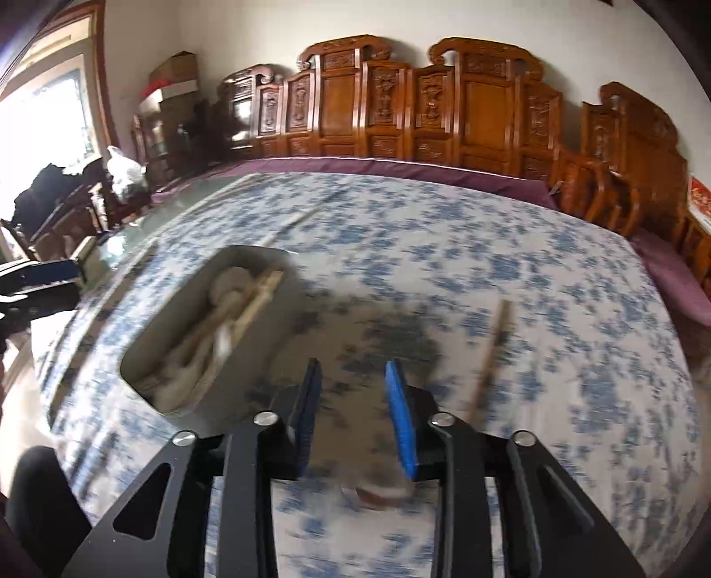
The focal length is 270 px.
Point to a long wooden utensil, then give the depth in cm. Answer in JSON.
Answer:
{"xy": [491, 351], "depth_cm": 23.6}

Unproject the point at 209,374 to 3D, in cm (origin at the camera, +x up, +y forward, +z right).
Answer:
(-7.1, 23.0, -13.9)

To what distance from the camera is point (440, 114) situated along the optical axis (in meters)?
0.95

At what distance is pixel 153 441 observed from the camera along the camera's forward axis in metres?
0.18

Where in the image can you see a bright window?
(49, 120)

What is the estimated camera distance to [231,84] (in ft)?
4.09

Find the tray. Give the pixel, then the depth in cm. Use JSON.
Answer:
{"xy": [260, 250], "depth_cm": 30.3}

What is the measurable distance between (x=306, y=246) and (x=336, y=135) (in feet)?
3.60

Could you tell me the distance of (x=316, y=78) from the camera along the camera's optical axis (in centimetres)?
107.1

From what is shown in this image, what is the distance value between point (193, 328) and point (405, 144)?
3.847 feet

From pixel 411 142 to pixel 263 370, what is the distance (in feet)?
3.89

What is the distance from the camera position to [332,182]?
601mm

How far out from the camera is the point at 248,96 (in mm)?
1268

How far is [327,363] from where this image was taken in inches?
9.66

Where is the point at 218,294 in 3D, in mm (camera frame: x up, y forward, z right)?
(7, 292, -157)

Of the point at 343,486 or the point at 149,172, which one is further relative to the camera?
the point at 149,172

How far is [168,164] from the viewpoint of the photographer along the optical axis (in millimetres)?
1310

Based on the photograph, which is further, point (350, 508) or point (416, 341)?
point (416, 341)

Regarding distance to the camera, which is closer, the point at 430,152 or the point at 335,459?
the point at 335,459

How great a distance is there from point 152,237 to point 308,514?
2.103 feet
